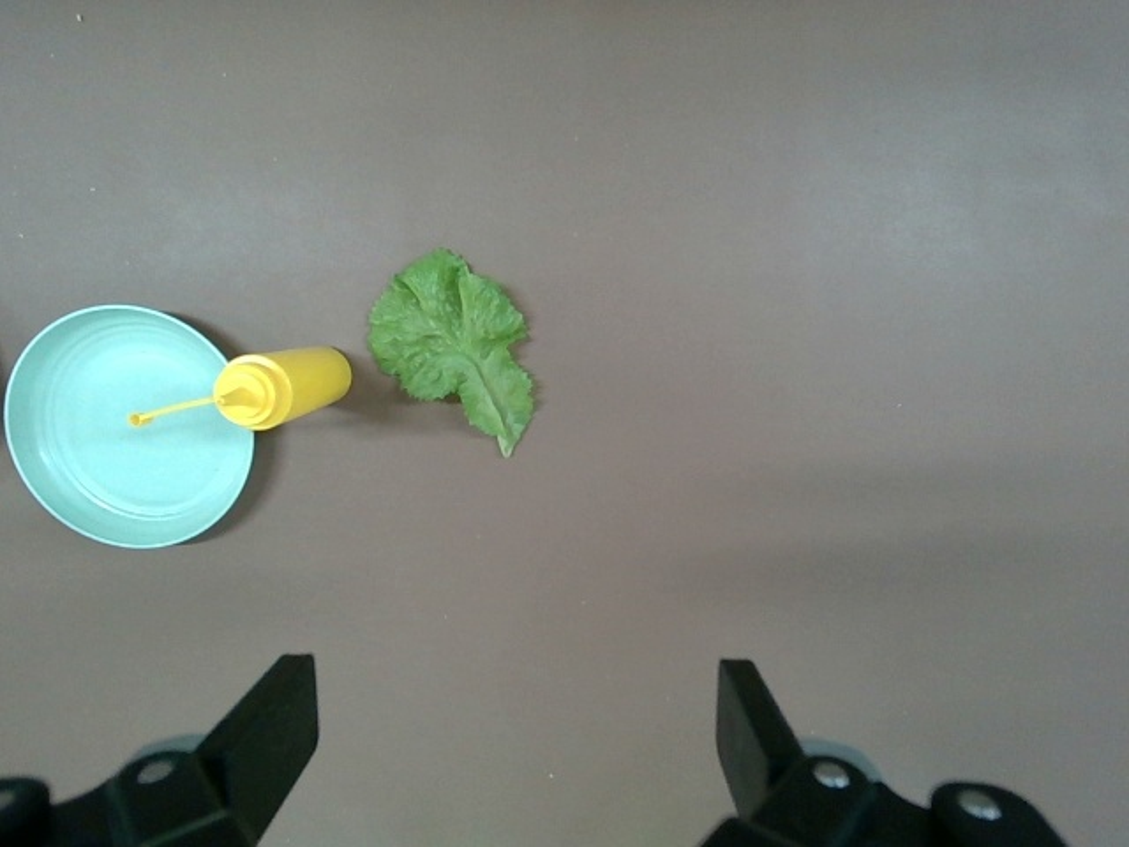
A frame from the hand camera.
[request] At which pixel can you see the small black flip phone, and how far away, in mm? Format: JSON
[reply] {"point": null, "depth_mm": null}
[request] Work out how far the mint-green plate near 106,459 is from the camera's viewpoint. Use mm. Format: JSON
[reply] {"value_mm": 567}
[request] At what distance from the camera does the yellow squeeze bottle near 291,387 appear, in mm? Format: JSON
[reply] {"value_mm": 431}
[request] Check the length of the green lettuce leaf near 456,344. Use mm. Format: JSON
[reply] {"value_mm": 147}
